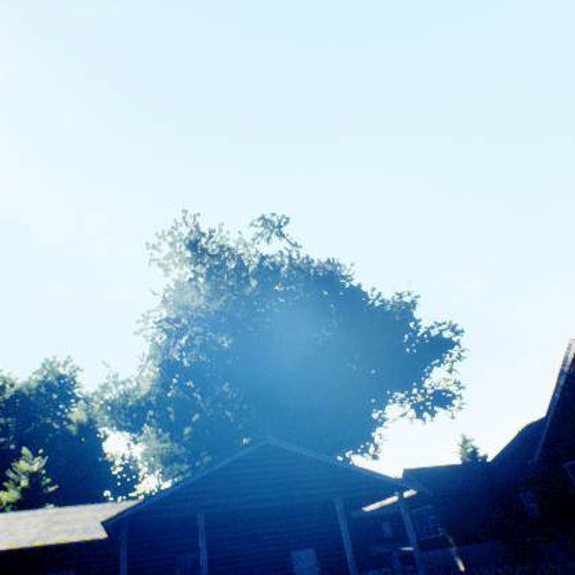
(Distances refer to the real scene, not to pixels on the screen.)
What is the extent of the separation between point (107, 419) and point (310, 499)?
888 inches

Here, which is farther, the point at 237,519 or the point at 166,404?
the point at 166,404

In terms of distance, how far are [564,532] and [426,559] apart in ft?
33.0

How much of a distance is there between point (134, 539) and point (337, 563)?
8.90m

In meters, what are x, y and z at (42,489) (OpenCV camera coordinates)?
(-22.84, 18.97, 37.81)

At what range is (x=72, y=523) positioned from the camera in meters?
18.0

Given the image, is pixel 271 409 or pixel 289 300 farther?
pixel 289 300

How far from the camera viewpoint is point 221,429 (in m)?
27.8

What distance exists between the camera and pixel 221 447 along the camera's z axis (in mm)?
27199

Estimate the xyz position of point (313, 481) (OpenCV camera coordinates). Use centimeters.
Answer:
(88, 717, 1592)

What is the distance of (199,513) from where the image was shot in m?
14.2

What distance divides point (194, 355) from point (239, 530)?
14661 millimetres

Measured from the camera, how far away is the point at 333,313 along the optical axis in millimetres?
41812

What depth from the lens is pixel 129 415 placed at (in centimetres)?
3168

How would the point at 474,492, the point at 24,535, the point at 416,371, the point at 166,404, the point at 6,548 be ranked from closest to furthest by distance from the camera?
the point at 6,548 → the point at 24,535 → the point at 166,404 → the point at 474,492 → the point at 416,371

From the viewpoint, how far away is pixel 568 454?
23256mm

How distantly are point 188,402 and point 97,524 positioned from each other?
11.6 metres

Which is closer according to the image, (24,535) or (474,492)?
(24,535)

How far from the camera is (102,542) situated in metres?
16.8

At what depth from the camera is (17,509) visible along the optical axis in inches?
1436

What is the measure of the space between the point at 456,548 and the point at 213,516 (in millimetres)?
22555

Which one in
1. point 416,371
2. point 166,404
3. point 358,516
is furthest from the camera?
point 358,516

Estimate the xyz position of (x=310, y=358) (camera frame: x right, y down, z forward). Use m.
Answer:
(1.67, 5.90, 35.54)
